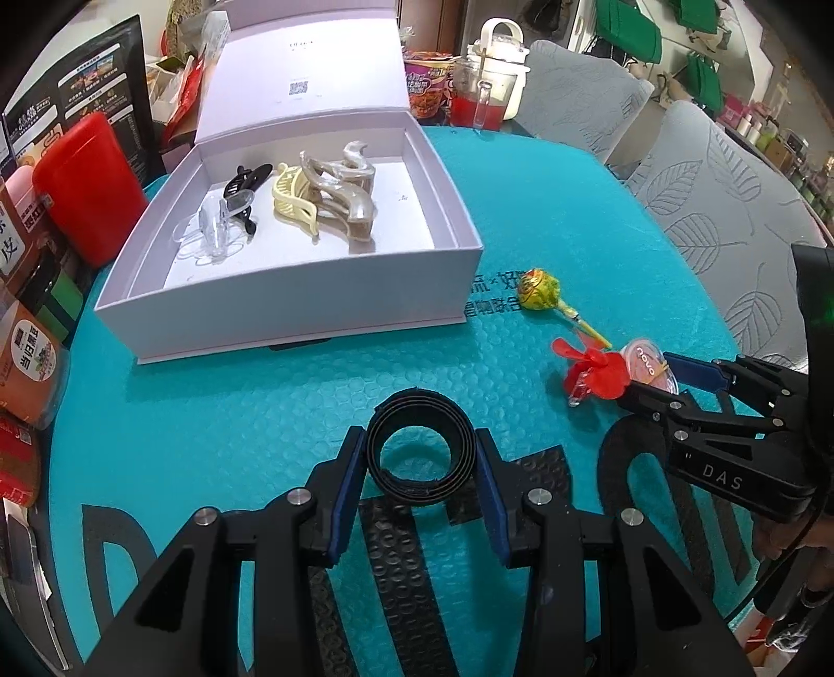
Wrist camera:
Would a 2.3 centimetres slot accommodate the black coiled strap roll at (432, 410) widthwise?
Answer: Nope
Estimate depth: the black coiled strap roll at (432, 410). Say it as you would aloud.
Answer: Twelve centimetres
